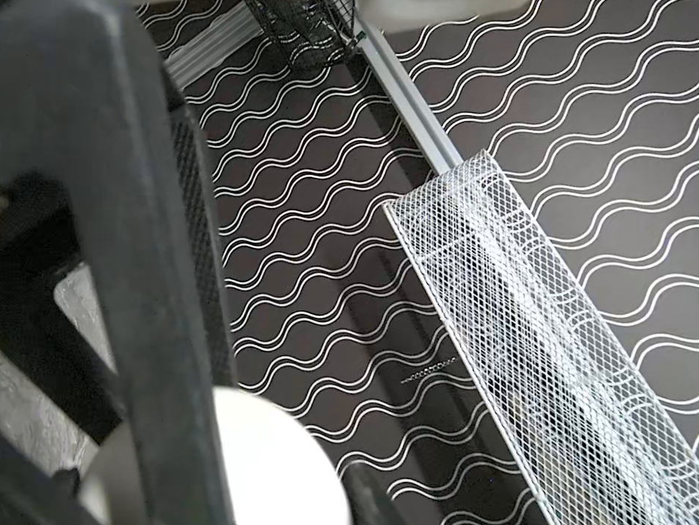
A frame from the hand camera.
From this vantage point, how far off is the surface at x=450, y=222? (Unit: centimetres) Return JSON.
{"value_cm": 50.3}
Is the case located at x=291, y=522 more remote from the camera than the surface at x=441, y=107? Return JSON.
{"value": false}
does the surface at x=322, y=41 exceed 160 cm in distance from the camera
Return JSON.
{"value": false}
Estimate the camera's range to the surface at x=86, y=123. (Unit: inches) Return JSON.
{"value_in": 1.9}
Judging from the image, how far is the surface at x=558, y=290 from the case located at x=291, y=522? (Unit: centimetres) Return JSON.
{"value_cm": 51.3}
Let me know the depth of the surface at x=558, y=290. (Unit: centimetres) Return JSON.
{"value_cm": 55.6}
